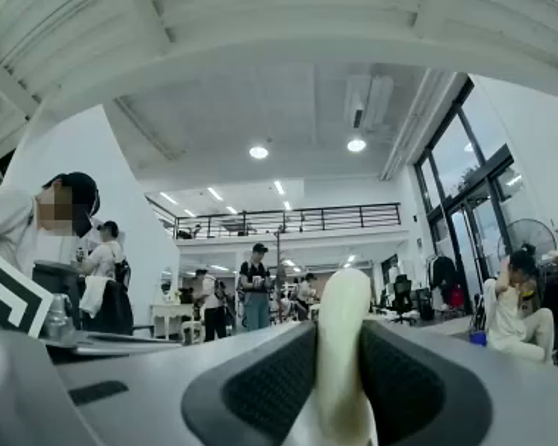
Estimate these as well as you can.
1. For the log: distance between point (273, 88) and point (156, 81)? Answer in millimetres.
It's about 3866 mm.
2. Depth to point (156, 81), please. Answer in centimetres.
The camera is 150 cm from point (156, 81).
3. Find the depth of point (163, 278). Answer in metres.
Looks like 4.83 m.
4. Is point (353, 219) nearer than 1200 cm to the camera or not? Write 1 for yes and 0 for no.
1
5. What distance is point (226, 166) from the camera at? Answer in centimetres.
723 cm, roughly.
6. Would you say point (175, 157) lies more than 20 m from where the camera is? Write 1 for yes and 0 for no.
0
